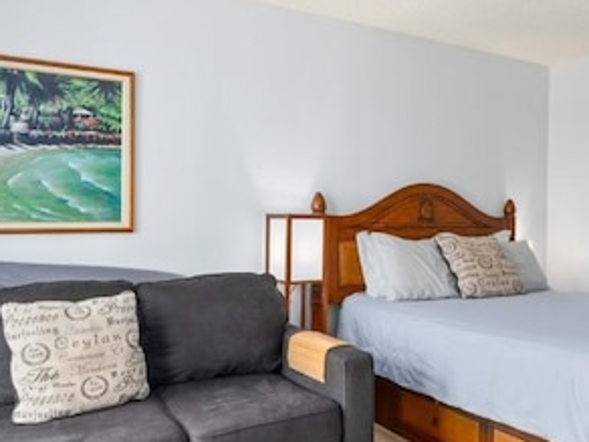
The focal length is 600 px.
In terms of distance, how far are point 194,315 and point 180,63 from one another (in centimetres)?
145

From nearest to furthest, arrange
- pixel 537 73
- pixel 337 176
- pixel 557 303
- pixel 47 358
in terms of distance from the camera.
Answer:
pixel 47 358, pixel 557 303, pixel 337 176, pixel 537 73

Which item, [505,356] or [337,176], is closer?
[505,356]

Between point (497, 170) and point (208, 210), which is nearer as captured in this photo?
point (208, 210)

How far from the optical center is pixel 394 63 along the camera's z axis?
4.04 meters

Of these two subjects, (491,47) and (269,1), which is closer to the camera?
(269,1)

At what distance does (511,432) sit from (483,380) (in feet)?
0.84

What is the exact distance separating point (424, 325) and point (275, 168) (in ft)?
4.39

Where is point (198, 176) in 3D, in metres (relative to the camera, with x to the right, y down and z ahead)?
(-0.52, -0.24, 3.40)

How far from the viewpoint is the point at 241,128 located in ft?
11.5

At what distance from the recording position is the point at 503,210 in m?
4.49

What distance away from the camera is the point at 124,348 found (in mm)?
2384

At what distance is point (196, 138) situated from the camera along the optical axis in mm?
3399

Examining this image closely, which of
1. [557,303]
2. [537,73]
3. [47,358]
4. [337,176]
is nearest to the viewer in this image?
[47,358]

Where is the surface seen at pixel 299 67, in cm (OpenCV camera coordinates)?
(5, -94, 371)

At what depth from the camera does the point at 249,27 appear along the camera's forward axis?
3545 mm

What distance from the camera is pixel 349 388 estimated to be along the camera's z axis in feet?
7.66

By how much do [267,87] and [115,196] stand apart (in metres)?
1.09

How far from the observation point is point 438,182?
4.23m

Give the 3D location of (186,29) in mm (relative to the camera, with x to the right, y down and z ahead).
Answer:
(-573, -1046, 3377)

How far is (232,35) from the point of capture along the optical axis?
3.50 m

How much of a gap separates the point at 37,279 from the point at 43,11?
1.30m

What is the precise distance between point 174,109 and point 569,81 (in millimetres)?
3132
